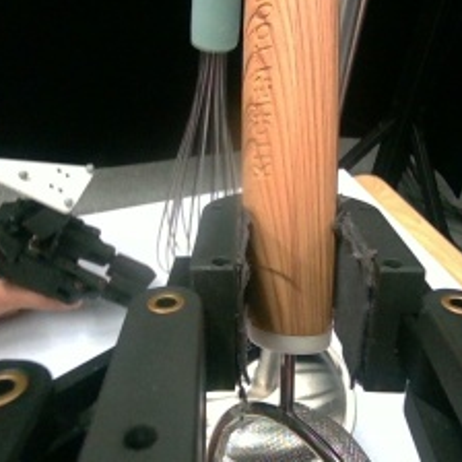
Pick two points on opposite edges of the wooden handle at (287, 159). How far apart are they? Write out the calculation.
Real size ≈ 2.0 cm
Edges: (244, 159), (335, 159)
Apparent size = 335 - 244 = 91 px
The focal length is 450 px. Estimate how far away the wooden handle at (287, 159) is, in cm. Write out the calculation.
Depth = focal length · real size / apparent size = 450 · 2.0 / 91 = 9.9 cm
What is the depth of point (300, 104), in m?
0.093
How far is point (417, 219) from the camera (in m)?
0.586
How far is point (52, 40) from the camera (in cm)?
110.8
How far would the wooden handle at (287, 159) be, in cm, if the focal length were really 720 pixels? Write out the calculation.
Depth = focal length · real size / apparent size = 720 · 2.0 / 91 = 15.8 cm
